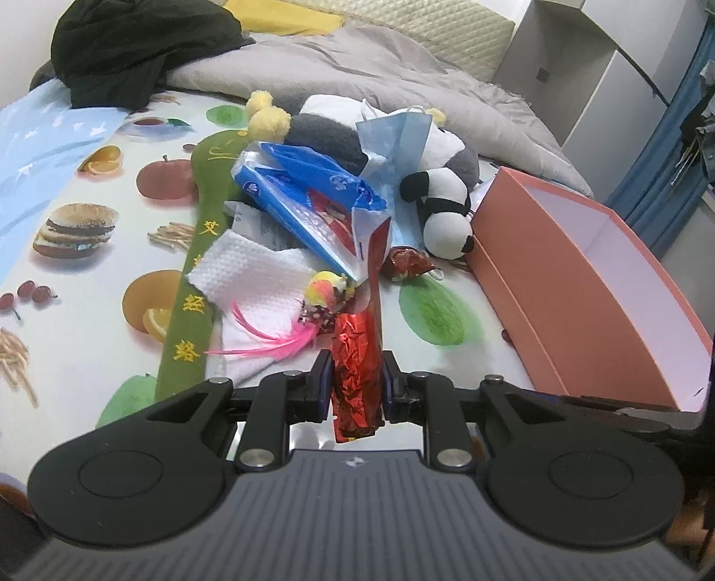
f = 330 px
Which is closest to the camera between the surface at x=580, y=166 and the surface at x=389, y=428? The surface at x=389, y=428.
Which of these is closer to the viewer: the surface at x=548, y=24 or the surface at x=573, y=173? Looks like the surface at x=573, y=173.
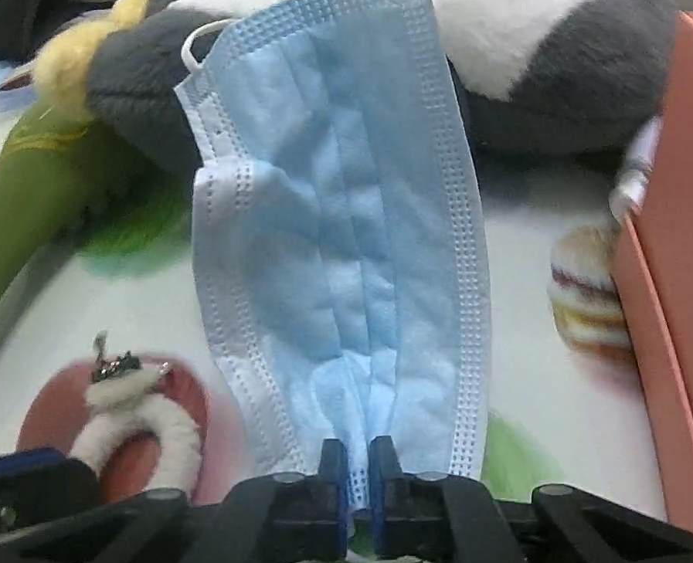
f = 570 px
Which is closest to the camera between the surface at x=143, y=526 and the surface at x=549, y=105? The surface at x=143, y=526.
Which of these is closer to the viewer: the surface at x=367, y=266 or the surface at x=36, y=384? Looks like the surface at x=367, y=266.
